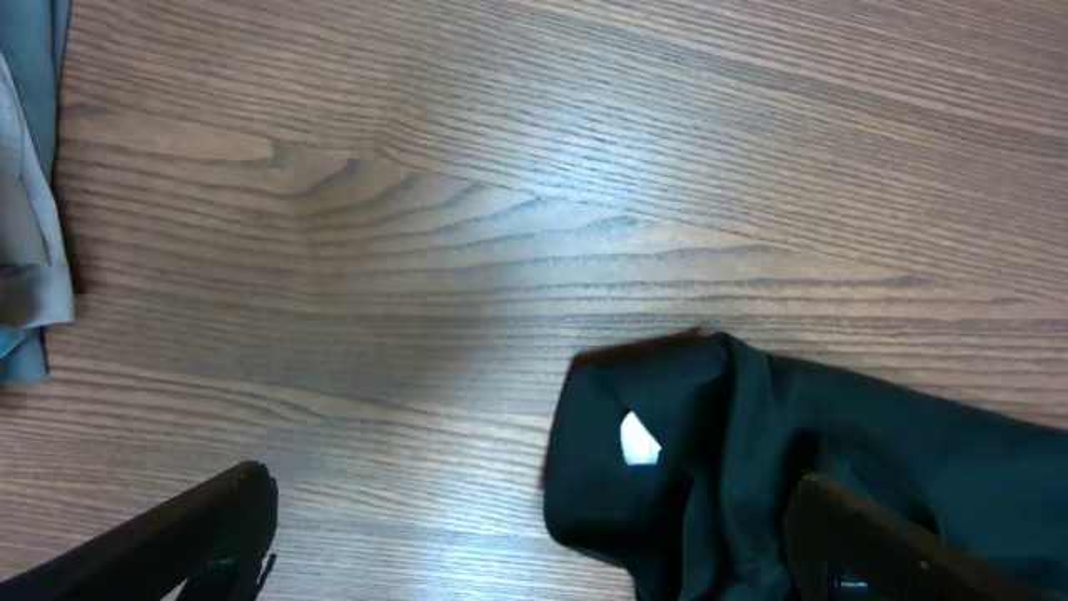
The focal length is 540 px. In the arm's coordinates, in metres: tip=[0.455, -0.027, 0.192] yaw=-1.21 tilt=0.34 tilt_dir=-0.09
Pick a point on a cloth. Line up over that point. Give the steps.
Cloth: pixel (20, 366)
Where the gripper would land: (477, 310)
Error right in the picture ≈ -0.217 m
Error up in the picture ≈ -0.024 m
Picture right, in the arm's axes = (cos(yaw), sin(yaw)) = (cos(-1.21), sin(-1.21)) = (0.353, -0.936)
Picture up, in the arm's axes = (-sin(yaw), cos(yaw)) = (0.936, 0.353)
Move = error right × picture right + error up × picture up = -0.217 × (0.353, -0.936) + (-0.024) × (0.936, 0.353) = (-0.099, 0.195) m
Target = tip + move = (0.455, -0.027) + (-0.099, 0.195) = (0.356, 0.168) m
Length of the move = √((-0.099)² + 0.195²) = 0.219 m
Lined up already (within 0.02 m)? 0.219 ≥ 0.02, so no
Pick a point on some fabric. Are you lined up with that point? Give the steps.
Fabric: pixel (758, 418)
Where the gripper would land: (477, 310)
Error right in the picture ≈ 0.162 m
Error up in the picture ≈ -0.064 m
Picture right, in the arm's axes = (cos(yaw), sin(yaw)) = (cos(-1.21), sin(-1.21)) = (0.353, -0.936)
Picture up, in the arm's axes = (-sin(yaw), cos(yaw)) = (0.936, 0.353)
Move = error right × picture right + error up × picture up = 0.162 × (0.353, -0.936) + (-0.064) × (0.936, 0.353) = (-0.003, -0.174) m
Target = tip + move = (0.455, -0.027) + (-0.003, -0.174) = (0.452, -0.201) m
Length of the move = √((-0.003)² + (-0.174)²) = 0.174 m
Lined up (within 0.02 m)? 0.174 ≥ 0.02, so no
